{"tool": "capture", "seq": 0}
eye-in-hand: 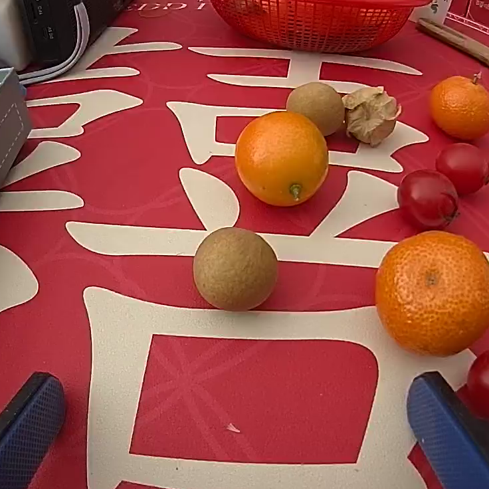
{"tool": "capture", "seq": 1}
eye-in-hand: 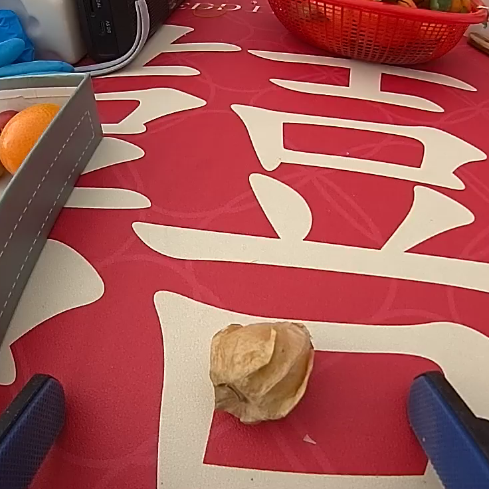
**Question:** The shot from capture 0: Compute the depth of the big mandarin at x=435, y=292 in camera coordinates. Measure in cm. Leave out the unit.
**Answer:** 10.1

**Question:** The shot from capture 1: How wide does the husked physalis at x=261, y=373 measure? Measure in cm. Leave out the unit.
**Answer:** 2.5

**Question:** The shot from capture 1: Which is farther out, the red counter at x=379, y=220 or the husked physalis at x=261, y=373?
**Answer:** red counter

